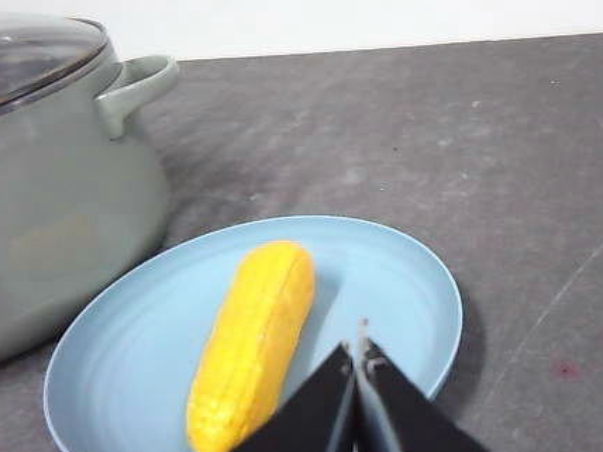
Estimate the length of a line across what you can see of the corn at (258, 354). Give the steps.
Real span ≈ 3.8 cm
Endpoints: (210, 336), (288, 365)
Span in the image = sqrt((288 - 210)^2 + (365 - 336)^2) = 83 px
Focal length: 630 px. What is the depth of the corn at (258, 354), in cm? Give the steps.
Distance from the camera = focal length * real span / span in the image = 630 * 3.8 / 83 = 28.8 cm
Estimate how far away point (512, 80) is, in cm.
62.7
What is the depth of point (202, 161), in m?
0.565
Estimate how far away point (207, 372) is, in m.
0.274
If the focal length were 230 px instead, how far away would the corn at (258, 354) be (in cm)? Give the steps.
Distance from the camera = focal length * real span / span in the image = 230 * 3.8 / 83 = 10.5 cm
